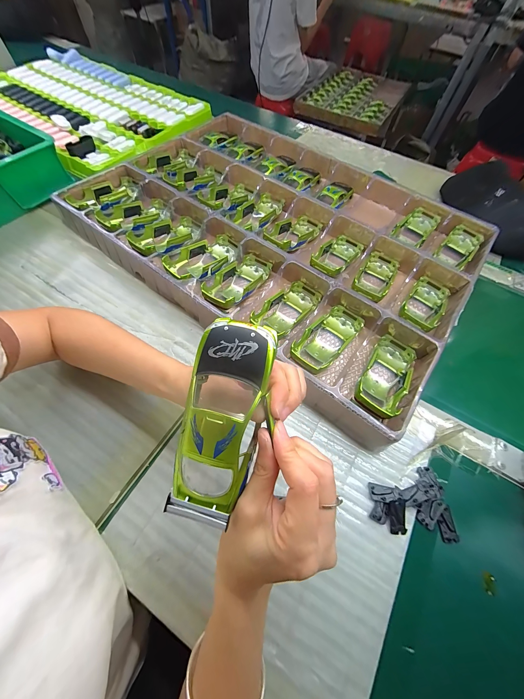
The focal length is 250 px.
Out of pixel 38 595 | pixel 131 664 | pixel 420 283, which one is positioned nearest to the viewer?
pixel 38 595

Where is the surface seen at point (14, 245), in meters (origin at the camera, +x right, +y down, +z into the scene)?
(-0.436, -0.183, 0.432)

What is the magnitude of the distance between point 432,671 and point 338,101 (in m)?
1.94

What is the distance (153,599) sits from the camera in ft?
0.75

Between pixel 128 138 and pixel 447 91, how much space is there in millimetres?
1927

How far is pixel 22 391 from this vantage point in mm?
319

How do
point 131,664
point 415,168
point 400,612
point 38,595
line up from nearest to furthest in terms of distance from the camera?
point 38,595 < point 400,612 < point 131,664 < point 415,168

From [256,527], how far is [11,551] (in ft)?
0.52

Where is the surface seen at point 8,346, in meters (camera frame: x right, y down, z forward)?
(-0.232, -0.002, 0.225)

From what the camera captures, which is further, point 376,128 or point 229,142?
point 376,128

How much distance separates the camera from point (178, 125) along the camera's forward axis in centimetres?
59.9

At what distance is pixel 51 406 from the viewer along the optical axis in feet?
1.02

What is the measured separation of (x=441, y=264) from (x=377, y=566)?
415 millimetres

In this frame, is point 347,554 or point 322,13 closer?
point 347,554

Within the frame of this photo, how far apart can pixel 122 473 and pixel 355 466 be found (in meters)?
0.27

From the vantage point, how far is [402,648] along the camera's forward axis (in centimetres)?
22.2

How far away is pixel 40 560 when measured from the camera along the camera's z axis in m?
0.17

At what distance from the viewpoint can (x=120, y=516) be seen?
0.26m

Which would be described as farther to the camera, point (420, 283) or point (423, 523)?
point (420, 283)

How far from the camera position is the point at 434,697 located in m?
0.20

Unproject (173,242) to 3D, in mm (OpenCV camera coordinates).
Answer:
(-145, -175, 400)

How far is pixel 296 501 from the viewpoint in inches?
5.37

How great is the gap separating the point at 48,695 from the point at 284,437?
190mm
